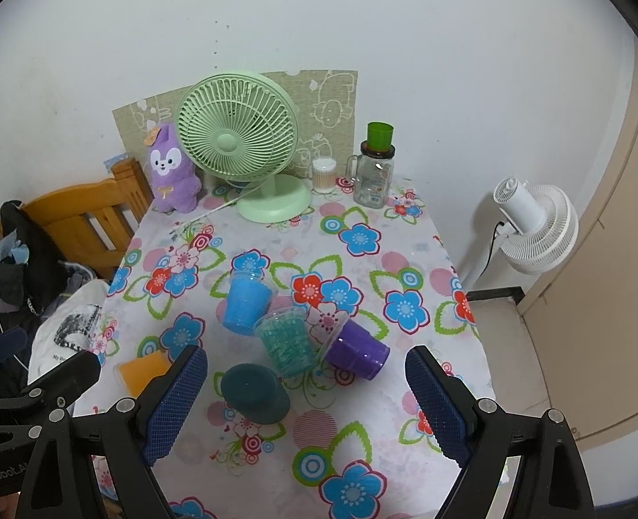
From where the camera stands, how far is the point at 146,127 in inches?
20.48

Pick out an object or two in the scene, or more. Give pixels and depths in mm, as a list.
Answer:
- orange cup [142,372]: 298 mm
- dark teal cup [256,393]: 243 mm
- purple cup [354,349]: 324 mm
- blue cup [245,302]: 376 mm
- teal glitter cup [287,343]: 332 mm

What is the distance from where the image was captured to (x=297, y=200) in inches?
23.45

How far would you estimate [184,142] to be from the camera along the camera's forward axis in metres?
0.411

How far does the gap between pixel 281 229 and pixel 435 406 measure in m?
0.506

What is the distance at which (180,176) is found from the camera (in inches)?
21.67

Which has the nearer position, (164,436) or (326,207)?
(164,436)

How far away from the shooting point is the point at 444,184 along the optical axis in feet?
2.368

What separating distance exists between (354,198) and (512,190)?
1.414 feet

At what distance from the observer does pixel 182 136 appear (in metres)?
0.401

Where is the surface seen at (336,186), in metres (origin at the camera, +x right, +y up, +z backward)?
(0.045, 0.182, -0.666)

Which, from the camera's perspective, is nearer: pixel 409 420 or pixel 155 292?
pixel 409 420

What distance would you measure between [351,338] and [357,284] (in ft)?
0.495

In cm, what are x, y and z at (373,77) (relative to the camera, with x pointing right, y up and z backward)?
(12.6, 40.6, -50.0)

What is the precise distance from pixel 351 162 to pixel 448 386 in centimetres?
57.7

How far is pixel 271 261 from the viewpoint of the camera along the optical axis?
50.1cm

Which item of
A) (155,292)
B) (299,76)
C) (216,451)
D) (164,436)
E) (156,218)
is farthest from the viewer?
(156,218)

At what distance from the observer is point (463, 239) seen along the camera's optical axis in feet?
2.949
